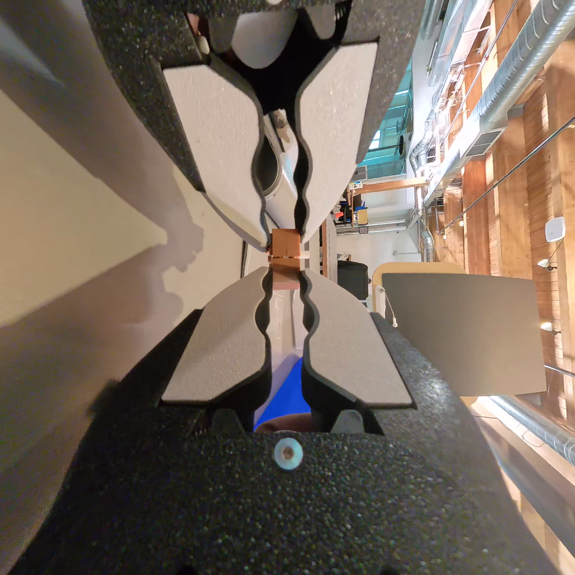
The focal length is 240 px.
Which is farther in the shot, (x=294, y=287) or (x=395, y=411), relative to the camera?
(x=294, y=287)

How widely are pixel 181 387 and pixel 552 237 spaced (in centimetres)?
405.2

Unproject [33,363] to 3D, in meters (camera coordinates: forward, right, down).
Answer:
(0.089, -0.093, 0.028)

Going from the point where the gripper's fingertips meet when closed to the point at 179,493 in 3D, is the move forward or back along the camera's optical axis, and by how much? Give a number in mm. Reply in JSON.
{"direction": "back", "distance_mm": 100}

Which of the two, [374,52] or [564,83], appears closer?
[374,52]

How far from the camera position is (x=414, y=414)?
0.200 ft

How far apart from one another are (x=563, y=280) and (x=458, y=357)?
337.9 cm

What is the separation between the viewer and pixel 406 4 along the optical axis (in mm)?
71

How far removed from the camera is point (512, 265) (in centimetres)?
376.5

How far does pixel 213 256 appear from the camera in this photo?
7.81 inches

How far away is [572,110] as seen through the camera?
8.673 feet

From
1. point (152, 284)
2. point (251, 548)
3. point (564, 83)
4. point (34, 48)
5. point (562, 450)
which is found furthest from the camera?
point (564, 83)

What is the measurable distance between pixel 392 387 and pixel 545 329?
472.7cm

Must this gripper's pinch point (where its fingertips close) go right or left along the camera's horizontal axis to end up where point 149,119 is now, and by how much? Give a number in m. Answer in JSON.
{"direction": "left", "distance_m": 0.045}

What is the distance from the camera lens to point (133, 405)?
0.201 feet

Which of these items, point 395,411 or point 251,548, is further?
point 395,411

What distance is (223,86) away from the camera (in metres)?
0.076

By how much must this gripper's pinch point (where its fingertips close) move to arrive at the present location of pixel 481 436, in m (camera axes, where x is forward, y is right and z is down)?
(-0.087, 0.046, 0.045)

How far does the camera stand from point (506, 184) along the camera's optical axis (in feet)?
12.566

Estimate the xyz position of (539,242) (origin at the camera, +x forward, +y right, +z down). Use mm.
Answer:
(3510, 3662, -651)

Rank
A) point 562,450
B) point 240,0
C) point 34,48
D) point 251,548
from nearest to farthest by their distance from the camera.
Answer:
point 251,548 → point 240,0 → point 34,48 → point 562,450

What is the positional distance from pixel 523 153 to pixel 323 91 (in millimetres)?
5546

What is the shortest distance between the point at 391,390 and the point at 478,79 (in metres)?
6.678

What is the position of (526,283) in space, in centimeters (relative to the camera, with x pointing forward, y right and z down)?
(63.3, 62.7, -1.1)

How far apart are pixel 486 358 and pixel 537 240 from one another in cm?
445.2

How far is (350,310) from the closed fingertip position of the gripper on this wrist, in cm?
5.8

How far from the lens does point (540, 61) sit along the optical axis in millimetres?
2470
